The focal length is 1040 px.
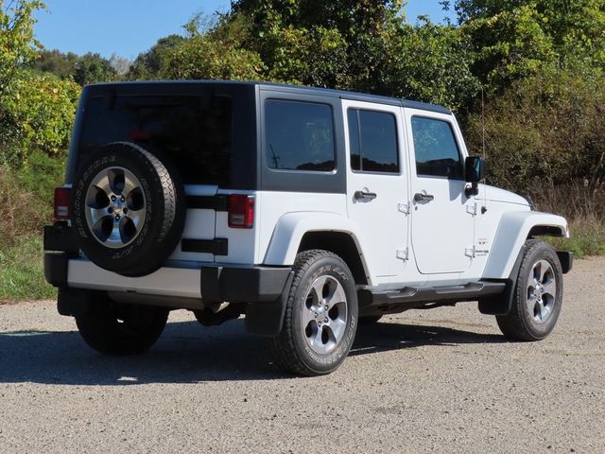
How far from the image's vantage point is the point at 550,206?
65.5 feet

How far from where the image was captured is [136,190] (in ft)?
22.1

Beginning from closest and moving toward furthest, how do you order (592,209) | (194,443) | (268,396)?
(194,443)
(268,396)
(592,209)

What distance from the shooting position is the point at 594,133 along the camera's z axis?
21547 mm

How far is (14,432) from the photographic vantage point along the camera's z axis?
18.0 feet

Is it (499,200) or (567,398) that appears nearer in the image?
(567,398)

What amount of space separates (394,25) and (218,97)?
16231 millimetres

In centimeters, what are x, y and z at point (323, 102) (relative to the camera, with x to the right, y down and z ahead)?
(15, -87, 725)

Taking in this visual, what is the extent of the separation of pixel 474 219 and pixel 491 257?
0.42 meters

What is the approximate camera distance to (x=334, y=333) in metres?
7.19

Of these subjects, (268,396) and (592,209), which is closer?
(268,396)

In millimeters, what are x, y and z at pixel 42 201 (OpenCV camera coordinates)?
(-3897, -375, 15508)

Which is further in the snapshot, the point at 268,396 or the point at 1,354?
the point at 1,354

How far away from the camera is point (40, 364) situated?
7.51 metres

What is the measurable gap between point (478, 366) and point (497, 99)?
55.0 feet

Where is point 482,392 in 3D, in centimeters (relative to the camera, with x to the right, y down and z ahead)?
(116, 107, 668)

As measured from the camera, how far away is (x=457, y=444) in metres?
5.37

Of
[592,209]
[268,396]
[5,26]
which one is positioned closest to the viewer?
[268,396]

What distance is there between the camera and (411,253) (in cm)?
791

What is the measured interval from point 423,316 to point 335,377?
3.65 metres

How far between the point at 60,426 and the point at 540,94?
63.6 ft

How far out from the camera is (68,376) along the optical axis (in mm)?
7055

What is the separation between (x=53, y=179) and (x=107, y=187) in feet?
32.0
